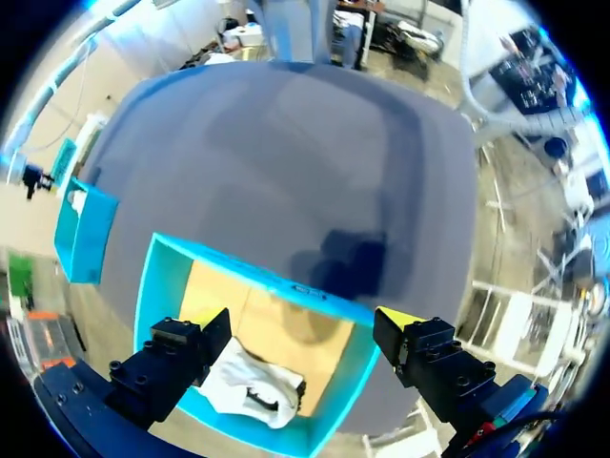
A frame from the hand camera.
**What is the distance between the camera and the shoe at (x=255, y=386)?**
0.250 metres

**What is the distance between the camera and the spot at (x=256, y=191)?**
0.409 metres

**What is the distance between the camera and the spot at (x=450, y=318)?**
0.327 metres

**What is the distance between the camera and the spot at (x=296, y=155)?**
0.419 metres

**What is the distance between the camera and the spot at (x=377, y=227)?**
0.377 metres

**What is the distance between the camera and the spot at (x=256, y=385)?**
0.253 metres

